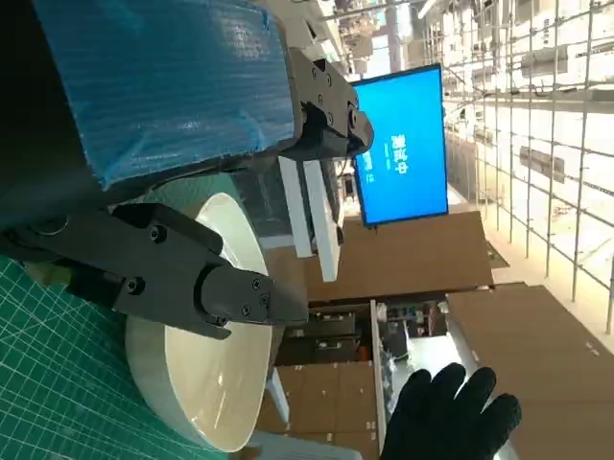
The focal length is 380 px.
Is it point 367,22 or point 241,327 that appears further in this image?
point 367,22

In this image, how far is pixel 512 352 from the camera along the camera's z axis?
2.464 meters

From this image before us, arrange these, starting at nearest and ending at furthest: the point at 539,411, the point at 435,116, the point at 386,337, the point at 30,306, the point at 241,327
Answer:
the point at 30,306
the point at 241,327
the point at 435,116
the point at 539,411
the point at 386,337

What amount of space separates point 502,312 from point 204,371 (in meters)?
2.966

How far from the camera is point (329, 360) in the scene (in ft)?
9.323

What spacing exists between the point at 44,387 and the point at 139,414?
0.105 metres

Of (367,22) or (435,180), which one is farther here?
(367,22)

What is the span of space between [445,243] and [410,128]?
246.5 cm

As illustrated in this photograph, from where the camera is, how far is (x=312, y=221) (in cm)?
154.4

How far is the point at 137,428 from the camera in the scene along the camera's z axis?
308 millimetres

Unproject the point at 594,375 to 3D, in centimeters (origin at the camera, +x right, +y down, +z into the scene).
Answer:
(168.2, 83.2, 217.0)

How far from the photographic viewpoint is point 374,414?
2356mm

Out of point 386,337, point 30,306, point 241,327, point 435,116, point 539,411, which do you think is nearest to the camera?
point 30,306

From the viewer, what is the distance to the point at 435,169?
4.604 ft

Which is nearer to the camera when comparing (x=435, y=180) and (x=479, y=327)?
(x=435, y=180)

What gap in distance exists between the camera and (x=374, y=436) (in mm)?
2205

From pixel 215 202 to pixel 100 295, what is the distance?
311mm

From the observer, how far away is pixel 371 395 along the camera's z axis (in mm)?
2498

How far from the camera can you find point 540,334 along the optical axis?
8.369 ft

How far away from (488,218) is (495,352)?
269.4 centimetres

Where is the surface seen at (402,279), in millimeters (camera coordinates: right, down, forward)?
(889, 431, 3456)

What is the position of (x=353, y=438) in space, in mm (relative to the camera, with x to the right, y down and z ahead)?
(285, 1229, 2228)

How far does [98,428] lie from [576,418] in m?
2.438
